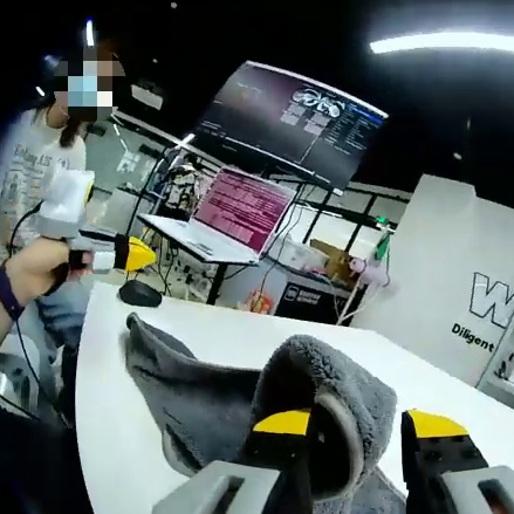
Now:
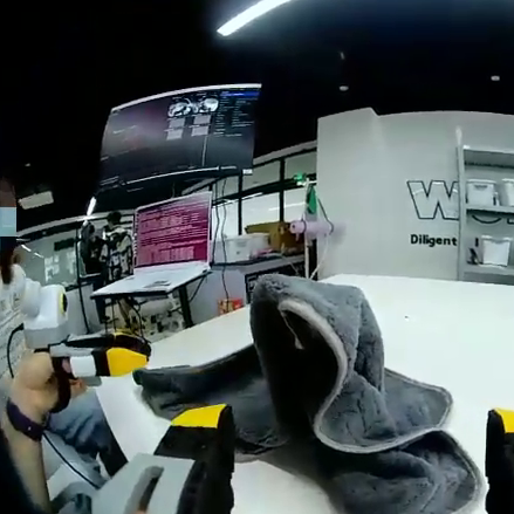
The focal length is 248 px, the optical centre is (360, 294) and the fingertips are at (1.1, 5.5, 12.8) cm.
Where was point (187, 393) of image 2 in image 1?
[165, 374]
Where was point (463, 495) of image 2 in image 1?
out of view
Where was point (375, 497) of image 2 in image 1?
out of view
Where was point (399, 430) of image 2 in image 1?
out of view
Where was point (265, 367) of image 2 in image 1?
[257, 404]
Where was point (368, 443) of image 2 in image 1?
out of view
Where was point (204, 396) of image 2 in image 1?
[179, 387]
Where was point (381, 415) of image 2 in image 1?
out of view
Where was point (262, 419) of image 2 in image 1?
[221, 448]
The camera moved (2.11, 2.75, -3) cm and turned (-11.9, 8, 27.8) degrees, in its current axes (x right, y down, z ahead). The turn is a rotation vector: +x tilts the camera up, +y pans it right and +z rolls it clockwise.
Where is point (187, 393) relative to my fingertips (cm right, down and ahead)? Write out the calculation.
In image 1: (165, 374)
Lens distortion: too large to triangulate
Depth ≈ 23.1 cm
Right of the camera ≈ -21.1 cm
Down from the camera ≈ 12.1 cm
From the fingertips = (right, down, depth) - fingertips = (-21.1, 12.1, 23.1) - (1.1, 5.5, 12.8) = (-22.2, 6.6, 10.3) cm
Is that point where the fingertips would close? no
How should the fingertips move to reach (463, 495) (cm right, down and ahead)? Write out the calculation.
In image 1: out of view, so can't triangulate
Depth ≈ 13.4 cm
Right of the camera ≈ 8.1 cm
Down from the camera ≈ 15.8 cm
From the fingertips = (right, down, depth) - fingertips = (8.1, 15.8, 13.4) - (1.1, 5.5, 12.8) = (7.0, 10.3, 0.6) cm
Is that point where the fingertips would close? no
